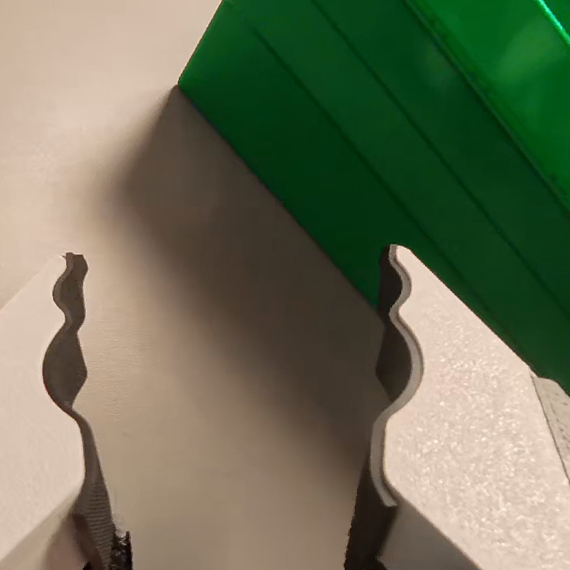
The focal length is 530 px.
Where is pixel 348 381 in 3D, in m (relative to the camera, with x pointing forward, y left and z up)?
(0.239, -0.026, -0.044)

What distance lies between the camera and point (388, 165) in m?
0.221

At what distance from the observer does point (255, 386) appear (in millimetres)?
203

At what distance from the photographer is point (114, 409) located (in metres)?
0.161

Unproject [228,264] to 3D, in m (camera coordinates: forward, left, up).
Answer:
(0.221, 0.025, 0.008)

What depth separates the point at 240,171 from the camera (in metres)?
0.252

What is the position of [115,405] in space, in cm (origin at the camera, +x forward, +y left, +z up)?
(16.2, 5.5, -3.9)

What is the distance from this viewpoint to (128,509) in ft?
0.495

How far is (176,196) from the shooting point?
21.9 centimetres

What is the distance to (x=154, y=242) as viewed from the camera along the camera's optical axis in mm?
200

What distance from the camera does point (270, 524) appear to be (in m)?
0.181

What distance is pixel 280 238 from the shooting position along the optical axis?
9.87 inches
